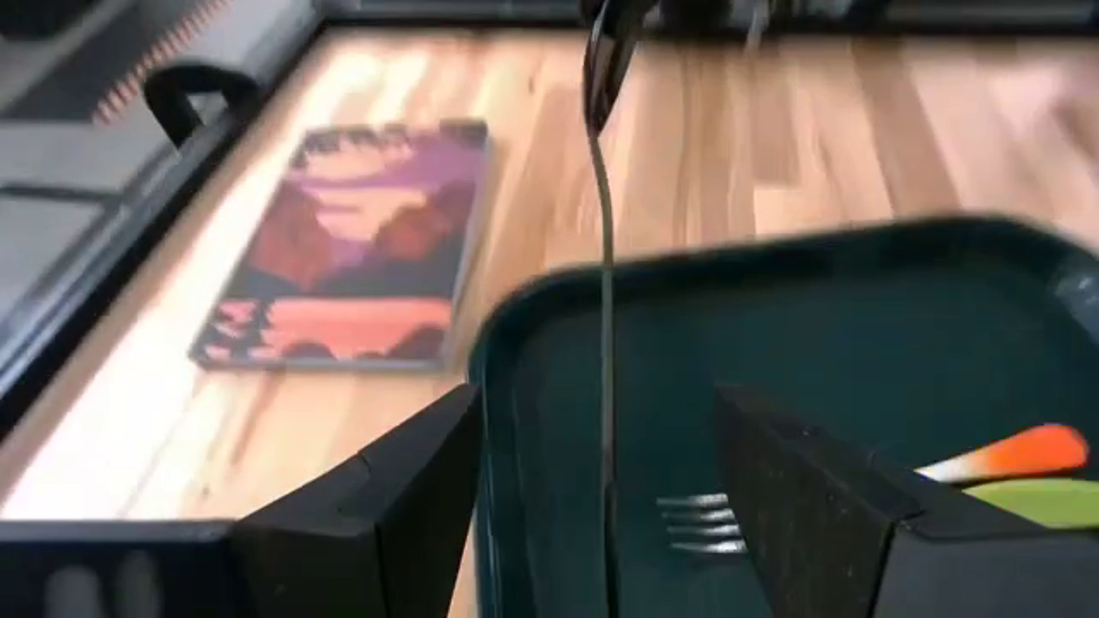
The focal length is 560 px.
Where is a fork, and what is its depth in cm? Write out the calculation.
Pixel: (699, 517)
Opposite edges: (699, 494), (703, 552)
Span in pixels = √((703 − 699)² + (552 − 494)²) = 58 px
Real span ≈ 2.5 cm
Distance from the camera = focal length × real span / span in pixels = 560 × 2.5 / 58 = 24.1 cm
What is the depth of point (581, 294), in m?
0.326
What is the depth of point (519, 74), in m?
0.490
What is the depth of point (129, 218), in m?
0.389
